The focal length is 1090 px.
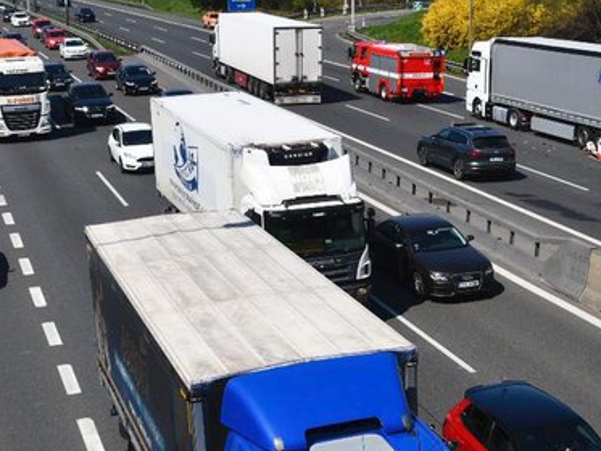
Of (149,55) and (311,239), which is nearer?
(311,239)

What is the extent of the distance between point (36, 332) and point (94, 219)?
944cm

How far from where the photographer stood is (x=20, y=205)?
108 feet

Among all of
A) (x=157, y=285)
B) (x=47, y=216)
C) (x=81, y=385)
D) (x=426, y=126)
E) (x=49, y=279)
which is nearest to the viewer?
(x=157, y=285)

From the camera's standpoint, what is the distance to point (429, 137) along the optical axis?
3845cm

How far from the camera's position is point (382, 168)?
33.6 meters

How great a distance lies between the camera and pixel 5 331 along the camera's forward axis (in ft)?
71.3

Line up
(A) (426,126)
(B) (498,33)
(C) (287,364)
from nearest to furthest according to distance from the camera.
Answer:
(C) (287,364)
(A) (426,126)
(B) (498,33)

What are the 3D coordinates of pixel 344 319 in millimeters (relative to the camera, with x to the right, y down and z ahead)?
(472, 1019, 11721)

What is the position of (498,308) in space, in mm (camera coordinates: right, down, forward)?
(4130, 1728, 22510)

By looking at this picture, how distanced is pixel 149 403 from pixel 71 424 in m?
5.08

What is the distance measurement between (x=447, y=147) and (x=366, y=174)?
3754 mm

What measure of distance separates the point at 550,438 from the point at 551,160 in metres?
27.3

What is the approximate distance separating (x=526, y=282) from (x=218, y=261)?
465 inches

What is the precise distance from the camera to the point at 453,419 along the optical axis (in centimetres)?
1483

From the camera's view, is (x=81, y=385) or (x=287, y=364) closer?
(x=287, y=364)

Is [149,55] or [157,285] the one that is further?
[149,55]

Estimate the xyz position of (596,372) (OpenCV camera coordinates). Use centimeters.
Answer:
(512, 254, 1861)

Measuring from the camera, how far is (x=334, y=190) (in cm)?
2142

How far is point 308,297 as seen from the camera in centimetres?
1258

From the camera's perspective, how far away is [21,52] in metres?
47.1

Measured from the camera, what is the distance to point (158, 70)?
63.7 meters

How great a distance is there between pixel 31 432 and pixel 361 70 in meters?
42.6
